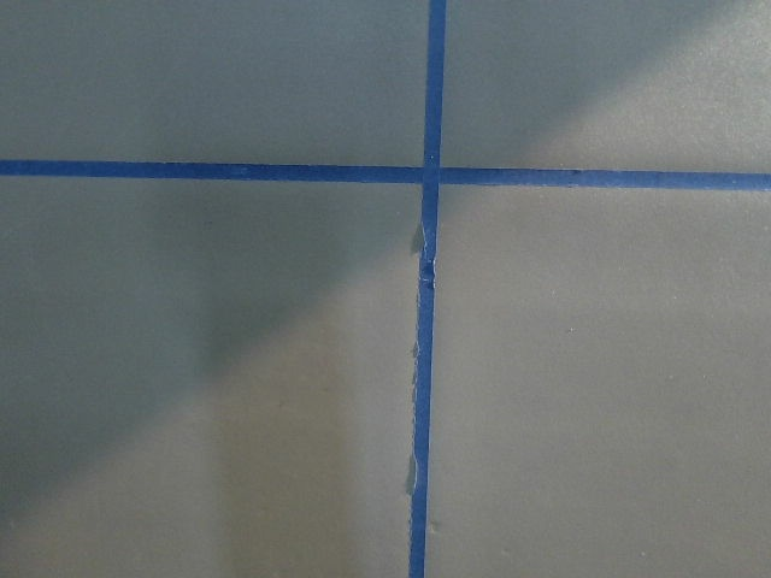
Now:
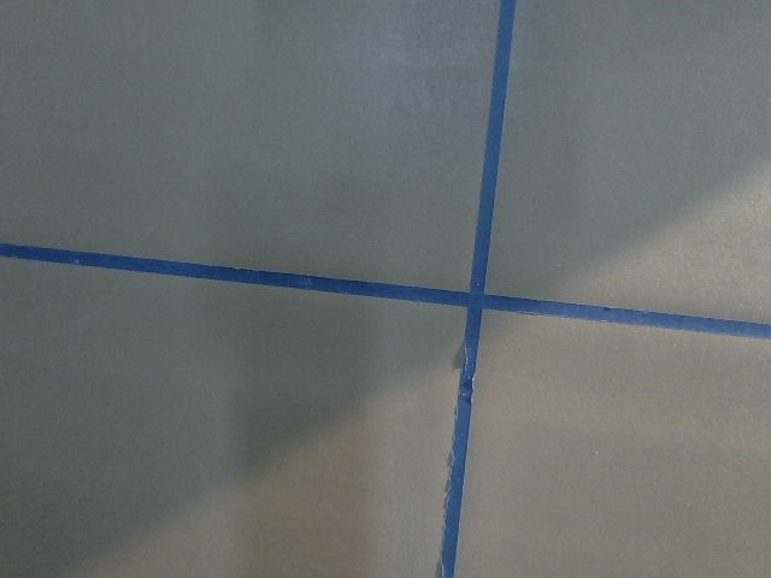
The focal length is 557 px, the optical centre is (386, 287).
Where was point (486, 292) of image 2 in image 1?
[441, 165]
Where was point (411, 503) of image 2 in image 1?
[378, 399]
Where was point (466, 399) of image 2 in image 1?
[428, 284]
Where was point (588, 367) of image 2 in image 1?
[558, 239]
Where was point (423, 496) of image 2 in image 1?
[390, 390]
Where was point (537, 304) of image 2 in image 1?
[499, 173]
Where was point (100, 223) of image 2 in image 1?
[12, 127]
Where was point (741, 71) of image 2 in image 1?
out of view
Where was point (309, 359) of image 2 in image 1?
[255, 256]
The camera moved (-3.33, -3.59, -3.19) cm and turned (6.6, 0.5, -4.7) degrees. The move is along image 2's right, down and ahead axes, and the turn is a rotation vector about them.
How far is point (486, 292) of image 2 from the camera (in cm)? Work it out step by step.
Match in image 1: (441, 165)
Lens distortion: small
Corrected for the turn = (441, 165) rotated by (-6.6, -0.5, 4.7) degrees = (442, 235)
Shift in y = 235 - 292 = -57 px
Pixels from centre = 235 - 287 = -52 px
Depth = (focal length · move down - pixels from centre · move ahead) / shift = (557 · (-3.59) - (-52) · (-3.19)) / (-57) = (-1999.63 - 165.88) / (-57) = -2165.51 / (-57) = 38.0 cm
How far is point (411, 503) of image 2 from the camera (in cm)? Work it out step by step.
Match in image 1: (378, 399)
Lens distortion: small
Corrected for the turn = (378, 399) rotated by (-6.6, -0.5, 4.7) degrees = (361, 466)
Shift in x = 361 - 411 = -50 px
Pixels from centre = 361 - 386 = -25 px
Depth = (focal length · move right - pixels from centre · move ahead) / shift = (557 · (-3.33) - (-25) · (-3.19)) / (-50) = (-1854.81 - 79.75) / (-50) = -1934.56 / (-50) = 38.7 cm
